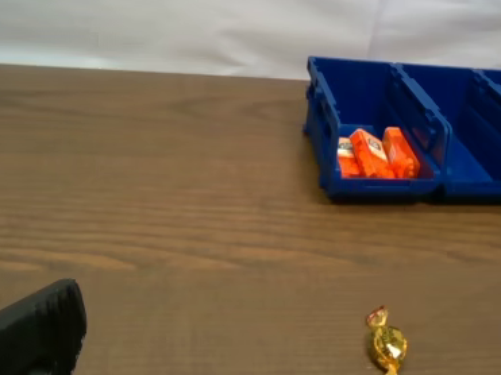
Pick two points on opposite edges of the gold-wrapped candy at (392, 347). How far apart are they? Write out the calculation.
Real size ≈ 2.3 cm
Edges: (369, 350), (406, 346)
Size in pixels = √((406 - 369)² + (350 - 346)²) = 37 px
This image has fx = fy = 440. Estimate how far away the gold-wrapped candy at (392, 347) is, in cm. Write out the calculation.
Distance from the camera = focal length × real size / size in pixels = 440 × 2.3 / 37 = 27.4 cm
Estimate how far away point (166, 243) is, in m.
0.329
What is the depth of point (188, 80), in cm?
57.9
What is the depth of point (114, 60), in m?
0.589
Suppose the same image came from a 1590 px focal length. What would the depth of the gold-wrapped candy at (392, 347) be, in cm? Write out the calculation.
Distance from the camera = focal length × real size / size in pixels = 1590 × 2.3 / 37 = 98.8 cm
